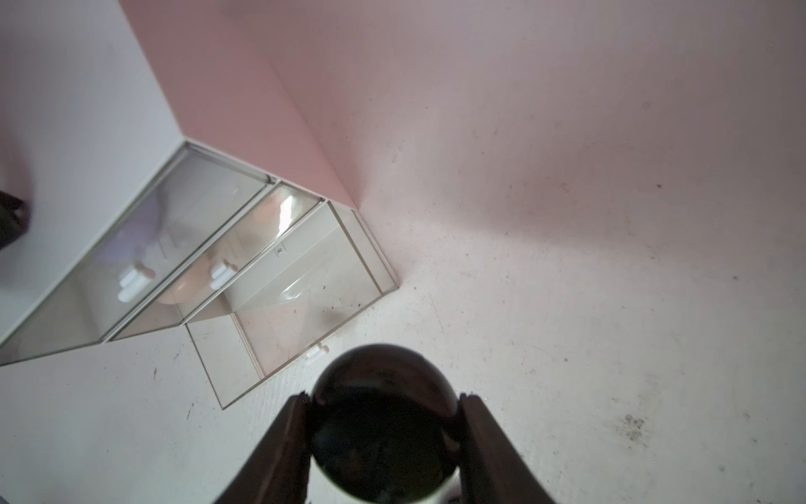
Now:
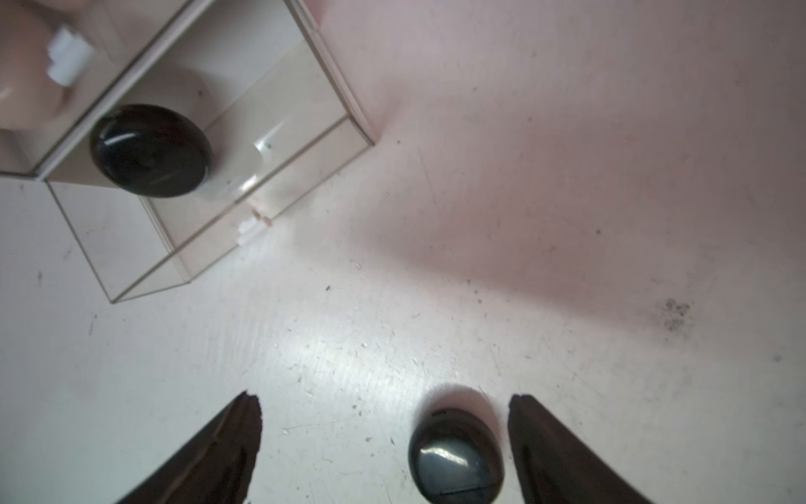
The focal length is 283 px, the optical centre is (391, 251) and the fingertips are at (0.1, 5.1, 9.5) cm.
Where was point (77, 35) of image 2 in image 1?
[228, 266]
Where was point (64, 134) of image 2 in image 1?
[202, 300]
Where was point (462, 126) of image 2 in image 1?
[459, 279]
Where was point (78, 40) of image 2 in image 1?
[228, 269]
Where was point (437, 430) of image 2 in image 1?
out of view
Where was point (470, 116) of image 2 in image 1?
[465, 273]
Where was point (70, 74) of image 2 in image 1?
[220, 284]
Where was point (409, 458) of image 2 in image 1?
out of view
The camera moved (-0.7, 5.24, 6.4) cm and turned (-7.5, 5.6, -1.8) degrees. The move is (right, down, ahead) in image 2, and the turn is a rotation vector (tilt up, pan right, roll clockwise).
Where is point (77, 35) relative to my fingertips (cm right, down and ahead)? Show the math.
In image 1: (228, 266)
Lens distortion: small, but non-square pixels can throw off triangulation
Depth ~ 9.7 cm
Right of the camera ~ -10.8 cm
Down from the camera ~ -7.0 cm
From the fingertips = (right, down, depth) - fingertips = (-10.8, -7.0, 9.7) - (0.1, 5.1, 9.5) = (-10.9, -12.1, 0.2) cm
Would the fingertips close on that exact spot? no
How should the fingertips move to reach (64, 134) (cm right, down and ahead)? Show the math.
In image 1: (202, 300)
Lens distortion: small, but non-square pixels can throw off triangulation
Depth ~ 12.9 cm
Right of the camera ~ -15.0 cm
Down from the camera ~ -5.0 cm
From the fingertips = (right, down, depth) - fingertips = (-15.0, -5.0, 12.9) - (0.1, 5.1, 9.5) = (-15.1, -10.1, 3.4) cm
Would the fingertips close on that exact spot? no
